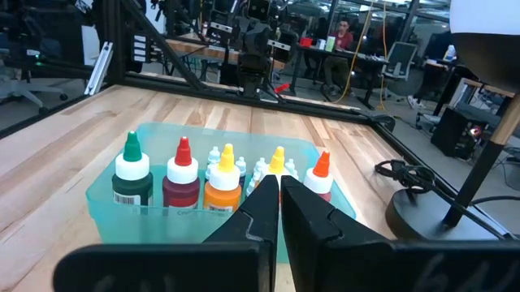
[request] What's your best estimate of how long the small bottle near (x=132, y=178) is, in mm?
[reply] 60 mm
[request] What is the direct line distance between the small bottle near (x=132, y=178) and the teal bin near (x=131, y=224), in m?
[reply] 0.039 m
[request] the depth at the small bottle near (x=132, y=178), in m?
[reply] 0.215 m
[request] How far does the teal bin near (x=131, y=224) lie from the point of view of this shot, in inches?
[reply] 8.6 in
